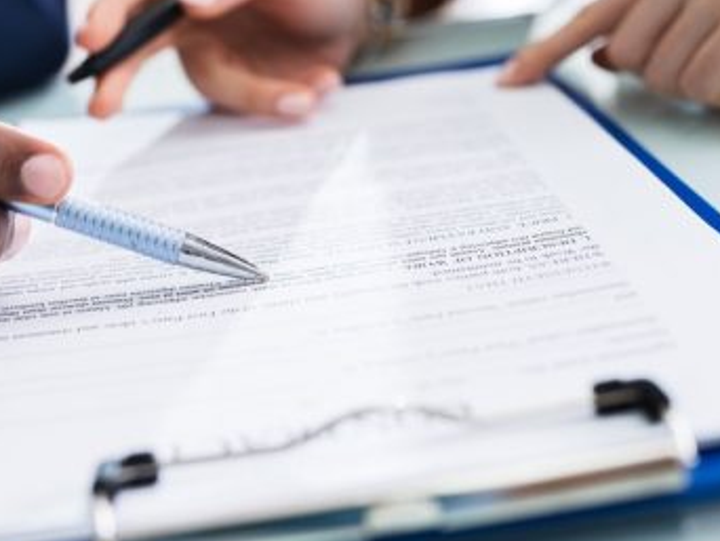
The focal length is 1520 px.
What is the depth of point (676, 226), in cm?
38.4
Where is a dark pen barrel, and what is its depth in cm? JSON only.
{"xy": [173, 5], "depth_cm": 51.0}
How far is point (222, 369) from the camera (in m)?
0.35
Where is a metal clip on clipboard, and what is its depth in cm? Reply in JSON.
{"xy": [415, 506], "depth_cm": 30.7}
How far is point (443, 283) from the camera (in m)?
0.37
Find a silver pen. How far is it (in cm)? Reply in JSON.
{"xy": [142, 236], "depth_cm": 38.1}
